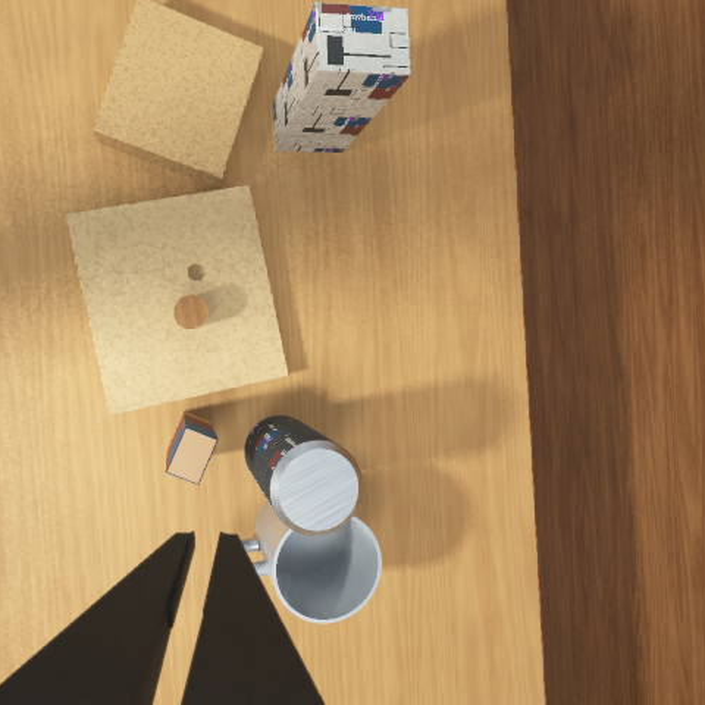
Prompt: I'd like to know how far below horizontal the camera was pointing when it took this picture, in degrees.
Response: 74

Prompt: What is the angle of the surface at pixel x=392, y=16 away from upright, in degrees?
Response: 89

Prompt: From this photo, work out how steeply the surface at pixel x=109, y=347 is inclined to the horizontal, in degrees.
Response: 0

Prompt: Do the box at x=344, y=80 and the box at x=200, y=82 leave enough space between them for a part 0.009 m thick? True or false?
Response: true

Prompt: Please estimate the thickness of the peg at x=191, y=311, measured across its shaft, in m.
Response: 0.022

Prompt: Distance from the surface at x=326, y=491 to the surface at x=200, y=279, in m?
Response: 0.182

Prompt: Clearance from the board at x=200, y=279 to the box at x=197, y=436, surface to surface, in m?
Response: 0.010

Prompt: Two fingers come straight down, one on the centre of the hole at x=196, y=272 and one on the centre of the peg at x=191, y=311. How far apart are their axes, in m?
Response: 0.030

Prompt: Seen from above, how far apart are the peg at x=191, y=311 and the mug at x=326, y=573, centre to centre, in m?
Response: 0.183

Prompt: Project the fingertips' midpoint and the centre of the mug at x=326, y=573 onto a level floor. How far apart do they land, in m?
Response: 0.130

